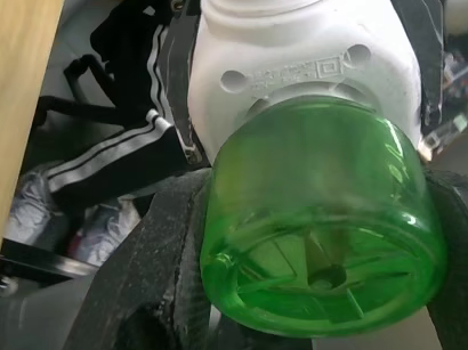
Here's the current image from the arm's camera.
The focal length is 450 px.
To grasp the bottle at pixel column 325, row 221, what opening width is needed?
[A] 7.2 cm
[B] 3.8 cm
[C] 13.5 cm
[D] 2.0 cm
B
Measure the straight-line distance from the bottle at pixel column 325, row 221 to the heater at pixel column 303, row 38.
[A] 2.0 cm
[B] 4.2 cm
B
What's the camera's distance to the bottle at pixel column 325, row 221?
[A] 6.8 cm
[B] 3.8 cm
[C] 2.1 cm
A
